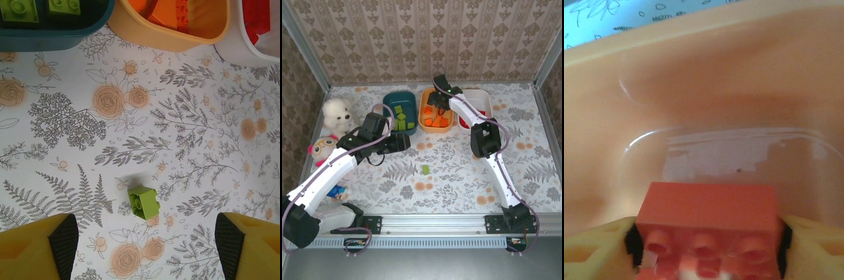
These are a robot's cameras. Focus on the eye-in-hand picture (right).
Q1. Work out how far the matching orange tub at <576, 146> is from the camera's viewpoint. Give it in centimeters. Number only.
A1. 9.8

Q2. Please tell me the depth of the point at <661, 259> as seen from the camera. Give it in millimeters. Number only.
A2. 88

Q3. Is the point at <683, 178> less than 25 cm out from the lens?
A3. Yes.

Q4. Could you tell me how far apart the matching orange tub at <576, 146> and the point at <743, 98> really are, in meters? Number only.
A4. 0.074

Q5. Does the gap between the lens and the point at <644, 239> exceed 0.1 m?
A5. No.

